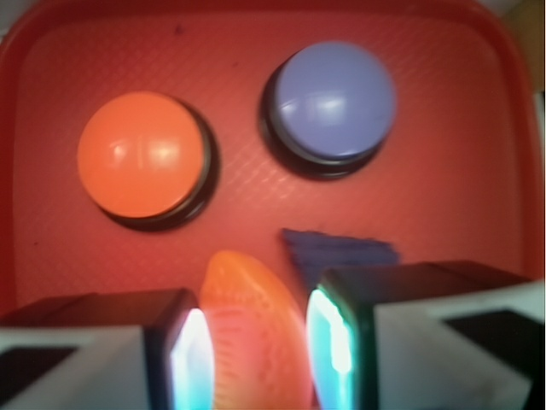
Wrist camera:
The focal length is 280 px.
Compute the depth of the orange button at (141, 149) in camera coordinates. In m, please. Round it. 0.15 meters.
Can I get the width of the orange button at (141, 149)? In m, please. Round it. 0.07 meters.
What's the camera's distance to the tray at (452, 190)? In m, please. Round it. 0.20 meters.
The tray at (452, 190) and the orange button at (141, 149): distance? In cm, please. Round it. 21 centimeters.
